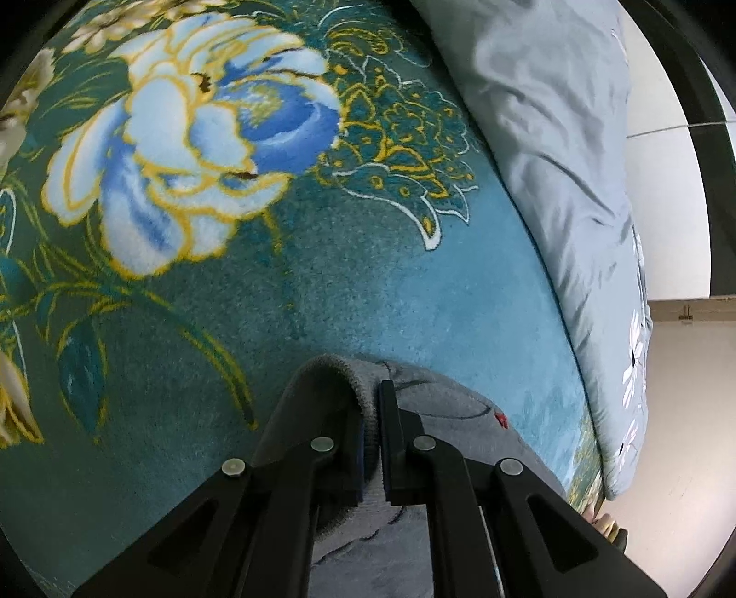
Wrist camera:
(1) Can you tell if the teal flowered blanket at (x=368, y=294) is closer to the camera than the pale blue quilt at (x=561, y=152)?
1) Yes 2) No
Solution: 1
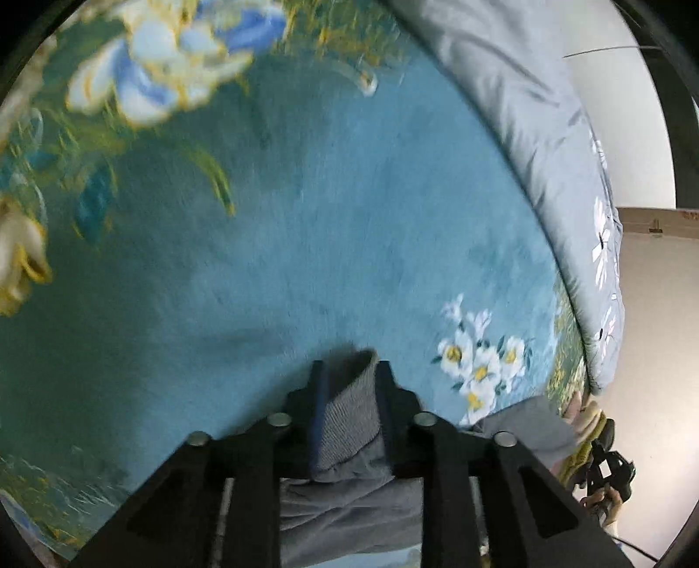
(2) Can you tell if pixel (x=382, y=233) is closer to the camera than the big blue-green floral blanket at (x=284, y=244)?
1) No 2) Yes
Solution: 1
